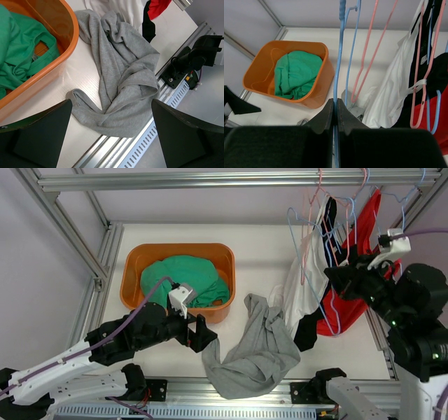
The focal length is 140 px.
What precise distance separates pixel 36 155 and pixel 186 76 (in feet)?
1.823

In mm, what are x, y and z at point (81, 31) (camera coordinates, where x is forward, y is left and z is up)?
(394, 90, 158)

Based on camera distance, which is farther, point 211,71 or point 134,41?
point 211,71

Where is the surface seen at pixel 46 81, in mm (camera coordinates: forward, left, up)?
(280, 137, 10)

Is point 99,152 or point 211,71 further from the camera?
point 211,71

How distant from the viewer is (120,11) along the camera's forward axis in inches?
15.66

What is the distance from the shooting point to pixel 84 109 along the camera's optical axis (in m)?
0.356

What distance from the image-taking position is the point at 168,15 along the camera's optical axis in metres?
0.564

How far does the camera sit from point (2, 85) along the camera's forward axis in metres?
0.276

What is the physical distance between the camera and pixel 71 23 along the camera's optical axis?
0.239m

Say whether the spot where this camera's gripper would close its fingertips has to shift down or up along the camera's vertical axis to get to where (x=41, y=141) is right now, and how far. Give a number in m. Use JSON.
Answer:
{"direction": "down", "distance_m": 0.018}

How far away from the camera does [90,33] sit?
382 mm

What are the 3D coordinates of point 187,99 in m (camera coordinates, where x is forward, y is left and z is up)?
(0.499, -0.273, -0.050)

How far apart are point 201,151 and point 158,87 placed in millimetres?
374

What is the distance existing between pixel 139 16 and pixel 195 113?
1.277ft

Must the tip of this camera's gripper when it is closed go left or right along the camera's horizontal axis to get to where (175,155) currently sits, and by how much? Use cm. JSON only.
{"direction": "right", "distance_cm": 4.5}

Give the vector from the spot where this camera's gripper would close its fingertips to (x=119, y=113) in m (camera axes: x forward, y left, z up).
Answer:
(0.223, -0.018, -0.057)

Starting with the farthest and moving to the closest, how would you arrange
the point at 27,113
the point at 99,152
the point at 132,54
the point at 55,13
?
the point at 132,54 > the point at 99,152 > the point at 27,113 > the point at 55,13

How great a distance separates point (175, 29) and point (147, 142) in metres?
0.460

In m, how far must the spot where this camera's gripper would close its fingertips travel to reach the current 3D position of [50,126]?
0.068

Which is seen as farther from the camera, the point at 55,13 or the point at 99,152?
the point at 99,152

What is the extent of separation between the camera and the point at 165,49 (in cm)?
51.8

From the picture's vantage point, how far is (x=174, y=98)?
1.576ft

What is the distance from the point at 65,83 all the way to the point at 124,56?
0.198 metres

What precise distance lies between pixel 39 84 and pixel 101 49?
0.192 meters

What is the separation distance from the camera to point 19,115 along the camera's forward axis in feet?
1.049

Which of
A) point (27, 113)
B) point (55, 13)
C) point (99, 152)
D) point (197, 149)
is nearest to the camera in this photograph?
point (197, 149)
